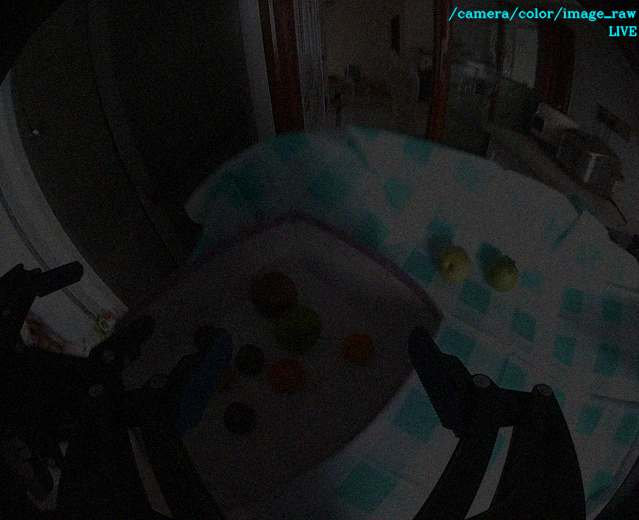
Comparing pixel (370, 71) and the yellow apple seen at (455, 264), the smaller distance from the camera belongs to the yellow apple seen at (455, 264).
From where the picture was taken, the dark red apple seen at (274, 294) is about 13 inches away.
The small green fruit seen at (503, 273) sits 13 inches from the camera.
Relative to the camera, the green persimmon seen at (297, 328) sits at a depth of 11 inches.
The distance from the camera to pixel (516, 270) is 13 inches.
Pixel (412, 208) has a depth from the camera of 18 inches.
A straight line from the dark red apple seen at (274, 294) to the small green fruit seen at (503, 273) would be 15 inches long.
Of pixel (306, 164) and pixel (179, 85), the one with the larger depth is pixel (179, 85).
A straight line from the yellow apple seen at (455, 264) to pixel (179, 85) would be 29 inches long.
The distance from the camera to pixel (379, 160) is 18 inches.
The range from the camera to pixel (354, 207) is 16 inches.
